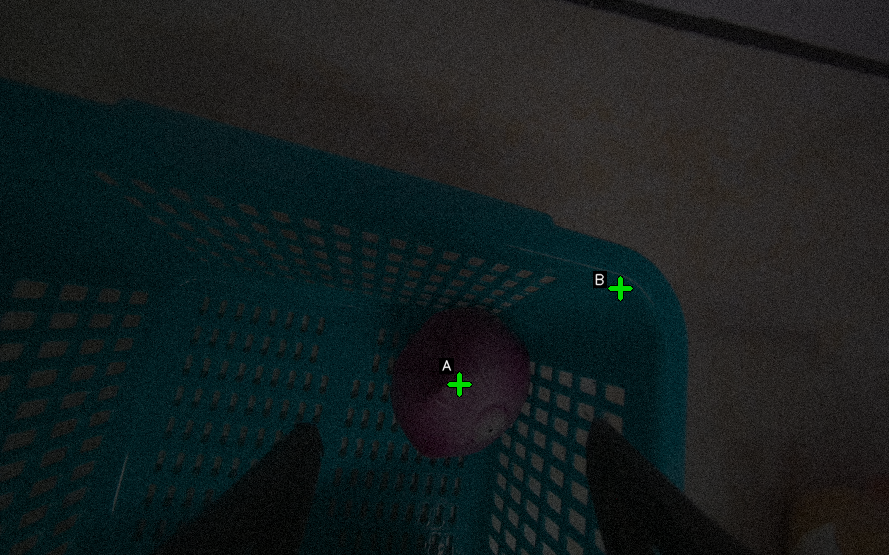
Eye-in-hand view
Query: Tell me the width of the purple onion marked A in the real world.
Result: ~68 millimetres
